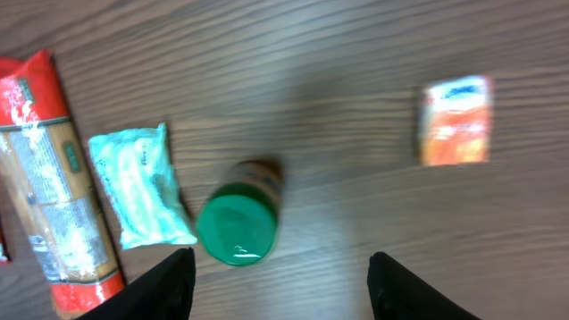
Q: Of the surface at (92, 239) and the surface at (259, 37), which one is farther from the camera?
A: the surface at (92, 239)
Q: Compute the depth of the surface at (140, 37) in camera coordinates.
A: 10.6 inches
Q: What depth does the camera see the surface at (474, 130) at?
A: 9.8 inches
